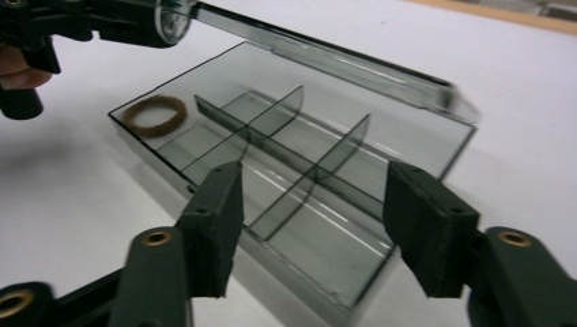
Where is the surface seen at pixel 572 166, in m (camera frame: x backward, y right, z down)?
(-0.189, 0.184, 0.002)

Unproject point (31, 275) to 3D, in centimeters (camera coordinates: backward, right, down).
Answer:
(-16.2, -14.1, 6.2)

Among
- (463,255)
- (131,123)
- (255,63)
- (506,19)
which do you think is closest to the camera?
(463,255)

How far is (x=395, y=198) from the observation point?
0.290ft

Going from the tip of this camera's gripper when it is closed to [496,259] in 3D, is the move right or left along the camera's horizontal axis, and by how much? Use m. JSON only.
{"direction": "right", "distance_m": 0.033}

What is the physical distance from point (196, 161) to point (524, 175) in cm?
21.9

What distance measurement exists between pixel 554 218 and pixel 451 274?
0.482ft

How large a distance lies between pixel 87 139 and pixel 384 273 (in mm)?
242

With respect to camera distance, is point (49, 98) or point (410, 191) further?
point (49, 98)

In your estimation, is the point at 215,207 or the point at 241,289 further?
the point at 241,289

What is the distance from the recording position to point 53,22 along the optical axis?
150 mm

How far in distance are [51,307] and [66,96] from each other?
0.305m

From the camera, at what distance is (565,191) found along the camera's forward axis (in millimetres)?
177

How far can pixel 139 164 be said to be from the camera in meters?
0.217

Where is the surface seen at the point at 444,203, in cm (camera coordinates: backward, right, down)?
(-7.1, 3.8, 1.0)

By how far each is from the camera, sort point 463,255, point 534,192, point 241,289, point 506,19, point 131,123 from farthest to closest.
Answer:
point 506,19, point 131,123, point 534,192, point 241,289, point 463,255

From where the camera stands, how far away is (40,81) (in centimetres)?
19.2

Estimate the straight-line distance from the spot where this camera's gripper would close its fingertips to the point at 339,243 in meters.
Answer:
0.065

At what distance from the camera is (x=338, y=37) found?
335 mm

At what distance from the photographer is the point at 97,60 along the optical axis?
0.333m

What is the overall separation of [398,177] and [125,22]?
160mm

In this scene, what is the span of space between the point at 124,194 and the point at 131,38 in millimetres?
99

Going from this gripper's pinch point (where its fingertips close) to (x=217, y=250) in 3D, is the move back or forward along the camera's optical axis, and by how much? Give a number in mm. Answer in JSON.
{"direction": "back", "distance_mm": 41}

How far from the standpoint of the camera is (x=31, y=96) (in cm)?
20.5

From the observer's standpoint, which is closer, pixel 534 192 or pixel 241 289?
pixel 241 289

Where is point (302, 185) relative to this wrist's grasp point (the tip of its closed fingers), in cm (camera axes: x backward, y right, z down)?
(-7.4, 0.1, 0.5)

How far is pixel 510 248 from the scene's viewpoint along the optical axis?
2.40 inches
